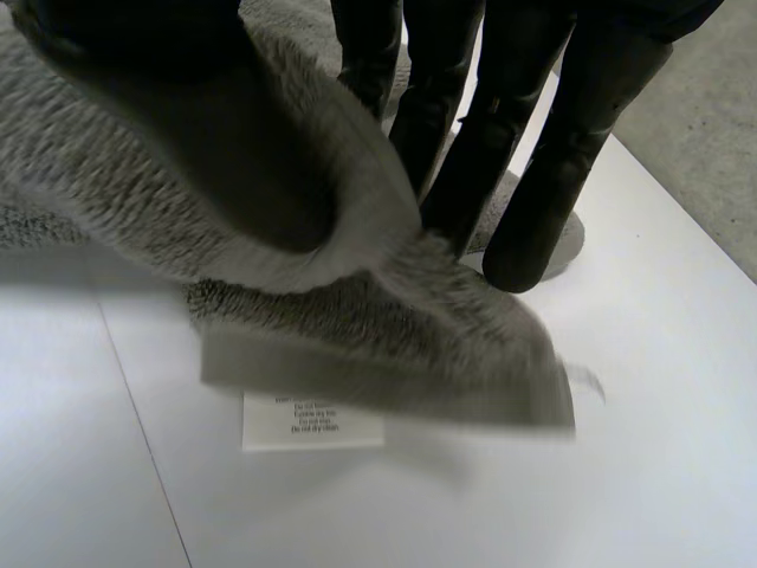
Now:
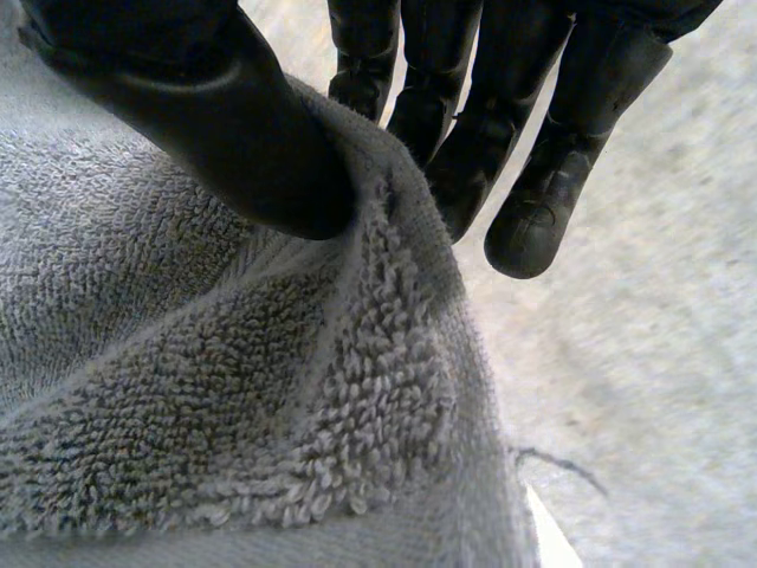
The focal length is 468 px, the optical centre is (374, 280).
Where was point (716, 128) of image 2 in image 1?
out of view
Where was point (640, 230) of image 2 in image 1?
out of view
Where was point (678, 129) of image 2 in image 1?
out of view
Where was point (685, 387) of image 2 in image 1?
out of view
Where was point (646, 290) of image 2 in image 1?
out of view
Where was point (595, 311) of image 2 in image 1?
out of view
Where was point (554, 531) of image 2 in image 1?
out of view
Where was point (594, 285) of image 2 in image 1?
out of view
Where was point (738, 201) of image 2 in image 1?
out of view
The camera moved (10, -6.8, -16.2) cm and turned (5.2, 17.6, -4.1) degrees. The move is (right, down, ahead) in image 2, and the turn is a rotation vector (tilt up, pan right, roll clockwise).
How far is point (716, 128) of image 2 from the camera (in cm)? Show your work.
Match in image 1: out of view, so can't triangulate
Depth ≈ 51.7 cm
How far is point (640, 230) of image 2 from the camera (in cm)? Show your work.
Match in image 1: out of view, so can't triangulate
Depth ≈ 56.4 cm
